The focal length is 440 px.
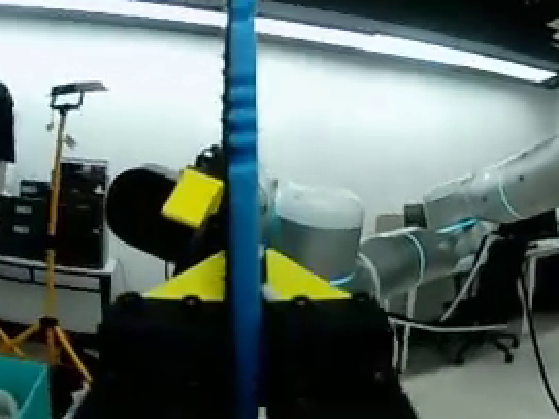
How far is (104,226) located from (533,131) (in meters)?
4.334

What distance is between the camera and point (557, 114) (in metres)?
4.407

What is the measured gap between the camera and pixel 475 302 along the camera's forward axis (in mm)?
3005

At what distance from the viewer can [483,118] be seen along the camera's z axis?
12.979 ft

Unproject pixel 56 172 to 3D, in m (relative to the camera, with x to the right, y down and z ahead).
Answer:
(-1.240, -0.159, 2.209)

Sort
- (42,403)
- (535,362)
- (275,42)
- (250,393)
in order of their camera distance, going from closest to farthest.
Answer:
(250,393) < (42,403) < (535,362) < (275,42)

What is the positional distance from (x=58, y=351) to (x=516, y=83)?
15.923 feet

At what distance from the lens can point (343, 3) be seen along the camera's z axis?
10.735 ft

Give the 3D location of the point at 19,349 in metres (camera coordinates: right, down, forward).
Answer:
(-1.585, 1.002, 2.325)

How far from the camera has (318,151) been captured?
3.390 meters

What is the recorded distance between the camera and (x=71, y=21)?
2786mm

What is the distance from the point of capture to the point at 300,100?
332.3 centimetres

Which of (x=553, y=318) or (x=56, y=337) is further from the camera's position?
(x=553, y=318)

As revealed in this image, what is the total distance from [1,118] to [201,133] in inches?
56.74

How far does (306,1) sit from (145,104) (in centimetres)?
152.2

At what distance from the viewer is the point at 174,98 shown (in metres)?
3.028

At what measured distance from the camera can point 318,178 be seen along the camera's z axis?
3401mm

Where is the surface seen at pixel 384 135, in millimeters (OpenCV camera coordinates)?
(894, -600, 3569)

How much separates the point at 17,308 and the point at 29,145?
3.942 ft

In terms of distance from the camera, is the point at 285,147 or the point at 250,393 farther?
the point at 285,147

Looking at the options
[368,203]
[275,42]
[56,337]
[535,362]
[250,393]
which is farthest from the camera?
[368,203]

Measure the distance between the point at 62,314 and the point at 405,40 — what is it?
338.2 cm

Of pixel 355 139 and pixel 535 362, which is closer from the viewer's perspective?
pixel 535 362
